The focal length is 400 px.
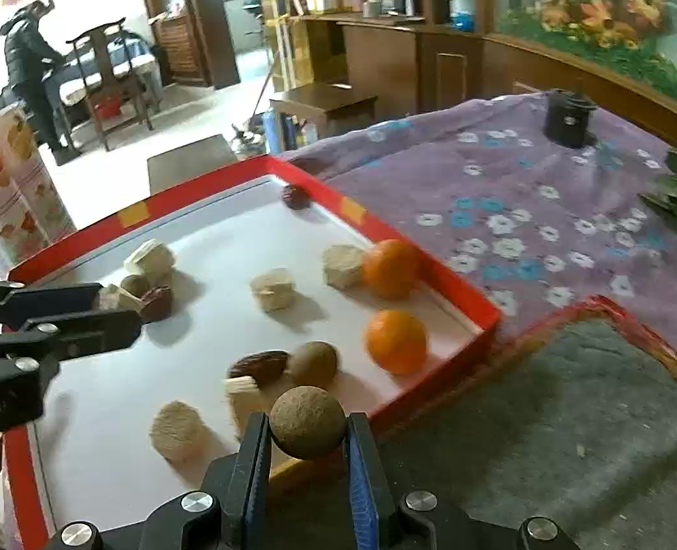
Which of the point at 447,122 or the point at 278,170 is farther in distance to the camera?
the point at 447,122

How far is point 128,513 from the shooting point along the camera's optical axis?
0.143 metres

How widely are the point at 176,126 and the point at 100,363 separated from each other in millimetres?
2935

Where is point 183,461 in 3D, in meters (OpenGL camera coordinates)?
(-0.073, -0.089, -0.165)

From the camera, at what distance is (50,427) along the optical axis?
174mm

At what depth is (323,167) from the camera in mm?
383

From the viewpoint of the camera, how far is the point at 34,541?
0.358 ft

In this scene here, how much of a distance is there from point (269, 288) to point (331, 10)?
1.887 metres

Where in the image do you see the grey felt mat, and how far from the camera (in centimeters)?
(587, 448), 16.2 centimeters

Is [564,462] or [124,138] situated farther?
[124,138]

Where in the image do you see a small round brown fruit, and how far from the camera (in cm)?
(307, 422), 10.5 cm

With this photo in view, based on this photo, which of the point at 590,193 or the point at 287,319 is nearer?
the point at 287,319

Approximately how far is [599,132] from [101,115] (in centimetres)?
371.6

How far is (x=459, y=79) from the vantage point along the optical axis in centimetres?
133.4

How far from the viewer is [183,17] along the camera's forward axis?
2.995 m

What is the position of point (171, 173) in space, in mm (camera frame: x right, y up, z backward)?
(-455, 293, -1019)

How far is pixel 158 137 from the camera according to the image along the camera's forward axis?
254.1cm

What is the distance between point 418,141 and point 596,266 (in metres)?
0.235

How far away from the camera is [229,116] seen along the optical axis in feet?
8.725
